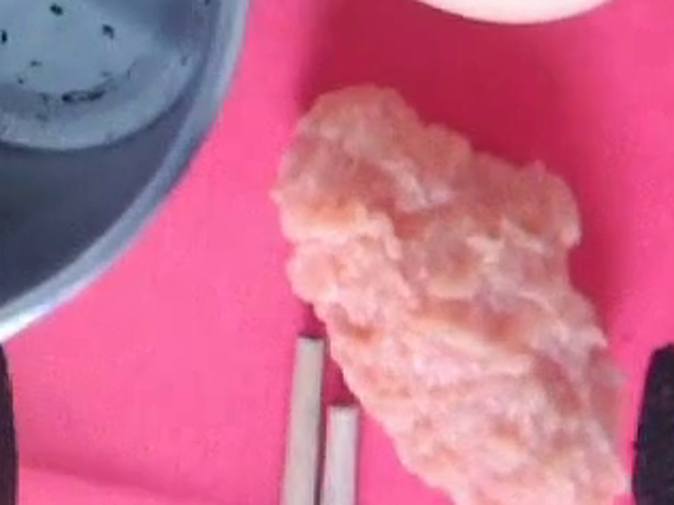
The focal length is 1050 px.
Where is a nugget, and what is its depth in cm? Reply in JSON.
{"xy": [451, 307], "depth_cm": 14.6}
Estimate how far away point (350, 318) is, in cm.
15.4
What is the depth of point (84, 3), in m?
0.166
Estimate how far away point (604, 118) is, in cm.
16.8
